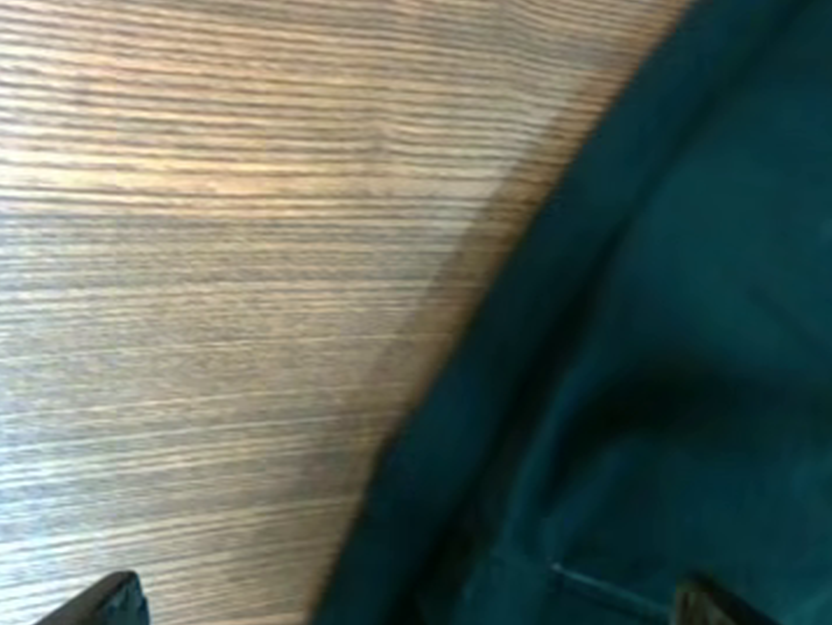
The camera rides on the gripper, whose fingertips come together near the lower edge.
Question: How should I move, left or right, to get my gripper in line with the dark cloth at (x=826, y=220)?
Options: left | right
Answer: right

Question: How far ahead of the fingertips is the dark cloth, measured along the gripper's pointing direction?
Options: 112 mm | 197 mm | 346 mm | 607 mm
Answer: 197 mm

